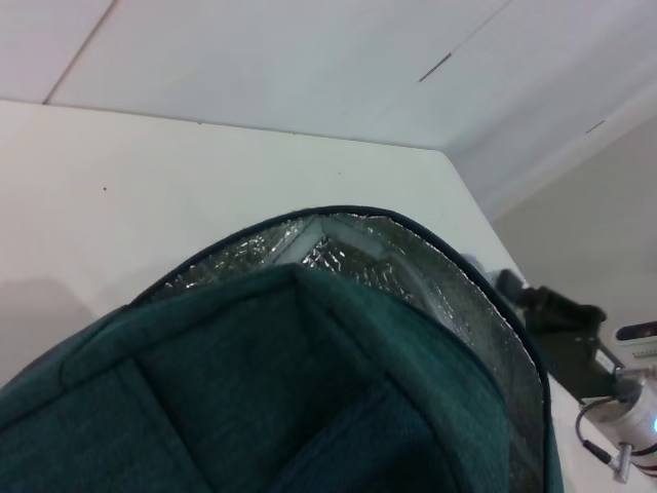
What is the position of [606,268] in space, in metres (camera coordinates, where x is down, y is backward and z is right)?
(0.041, -1.325, 0.596)

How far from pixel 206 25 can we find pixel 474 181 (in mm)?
794

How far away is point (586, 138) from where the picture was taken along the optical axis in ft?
3.919

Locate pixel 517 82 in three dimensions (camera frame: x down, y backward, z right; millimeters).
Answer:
(-213, -804, 250)

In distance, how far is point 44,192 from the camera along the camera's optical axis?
0.370m

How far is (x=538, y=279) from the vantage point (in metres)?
1.402

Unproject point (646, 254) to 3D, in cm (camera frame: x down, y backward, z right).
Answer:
(1.0, -128.4, 65.8)

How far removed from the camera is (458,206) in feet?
2.808

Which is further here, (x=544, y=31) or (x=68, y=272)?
(x=544, y=31)

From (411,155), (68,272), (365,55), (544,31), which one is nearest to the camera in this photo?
(68,272)

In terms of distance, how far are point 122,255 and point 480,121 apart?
62.1cm

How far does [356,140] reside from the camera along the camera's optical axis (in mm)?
724

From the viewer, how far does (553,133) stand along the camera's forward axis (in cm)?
108.9

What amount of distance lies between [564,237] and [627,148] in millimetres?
220

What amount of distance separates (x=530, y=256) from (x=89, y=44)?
1.201 m

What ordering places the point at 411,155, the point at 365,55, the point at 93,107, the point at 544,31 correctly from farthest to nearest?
the point at 411,155
the point at 544,31
the point at 365,55
the point at 93,107

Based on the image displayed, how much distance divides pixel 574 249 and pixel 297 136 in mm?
927

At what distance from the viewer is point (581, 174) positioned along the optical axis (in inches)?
52.51

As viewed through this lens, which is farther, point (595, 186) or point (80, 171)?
point (595, 186)

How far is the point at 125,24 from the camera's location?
376mm

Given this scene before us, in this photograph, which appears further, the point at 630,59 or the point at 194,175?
the point at 630,59

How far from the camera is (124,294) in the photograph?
0.373m

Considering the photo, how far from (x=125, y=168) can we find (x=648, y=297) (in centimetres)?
118.4
